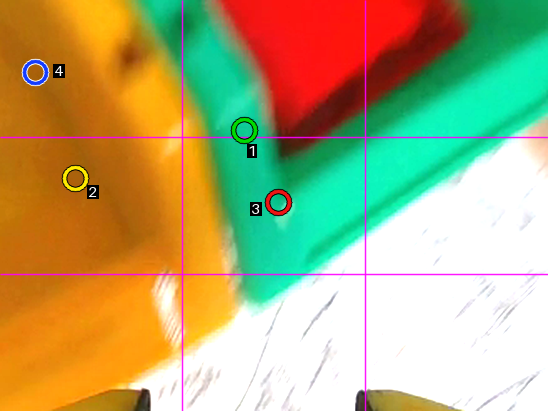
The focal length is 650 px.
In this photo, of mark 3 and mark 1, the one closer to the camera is mark 1.
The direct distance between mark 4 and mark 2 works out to 30 millimeters.
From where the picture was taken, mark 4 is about 161 millimeters away.
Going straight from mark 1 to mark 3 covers 26 millimeters.
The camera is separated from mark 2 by 171 millimeters.
